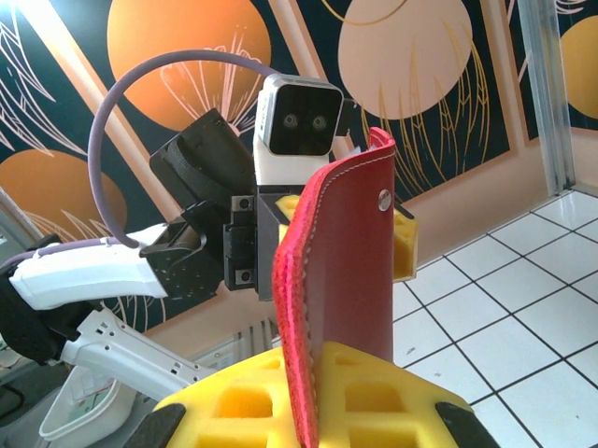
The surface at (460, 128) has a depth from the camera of 0.744 metres.
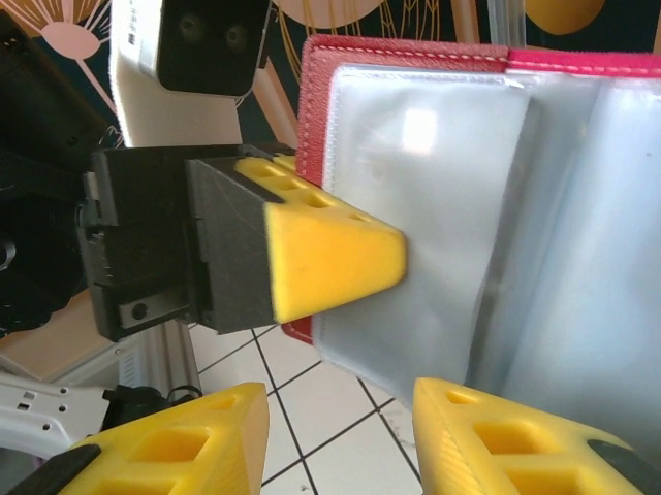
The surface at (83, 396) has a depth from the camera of 0.393 metres.
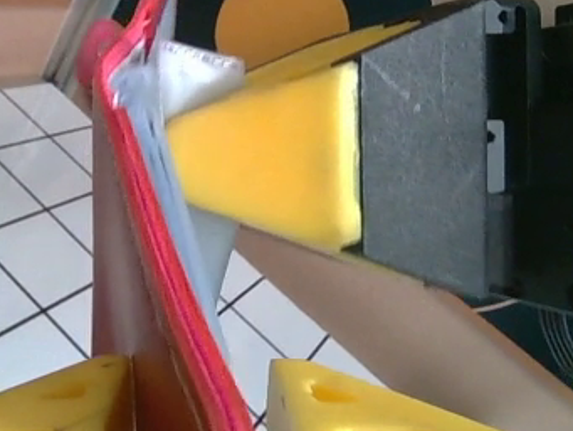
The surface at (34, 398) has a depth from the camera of 0.076 metres.
